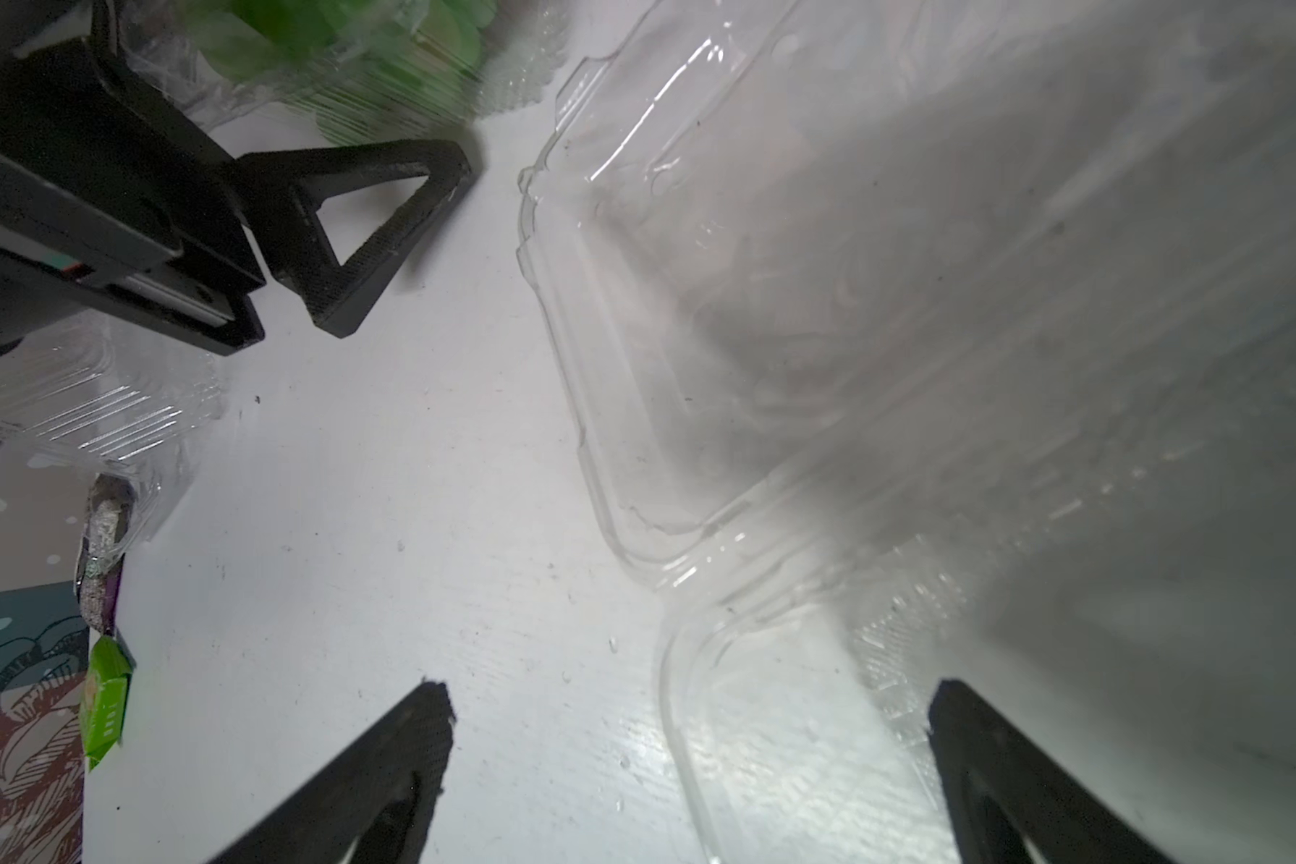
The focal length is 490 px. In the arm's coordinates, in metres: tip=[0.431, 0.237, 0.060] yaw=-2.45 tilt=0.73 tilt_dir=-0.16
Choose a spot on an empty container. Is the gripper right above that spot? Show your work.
Empty container: pixel (752, 315)
Spot straight below the gripper: (775, 638)
Error right in the image ≈ -0.005 m
Error up in the image ≈ 0.083 m
Image right, in the arm's axes = (cos(yaw), sin(yaw)) = (cos(-2.45), sin(-2.45)) = (-0.770, -0.638)
Image up, in the arm's axes = (-sin(yaw), cos(yaw)) = (0.638, -0.770)
Move = error right × image right + error up × image up = -0.005 × (-0.770, -0.638) + 0.083 × (0.638, -0.770) = (0.057, -0.061) m
New position = tip + move = (0.431, 0.237) + (0.057, -0.061) = (0.488, 0.176) m
Distance to move = √(0.057² + (-0.061)²) = 0.083 m
Lined up (within 0.02 m)? 0.083 ≥ 0.02, so no
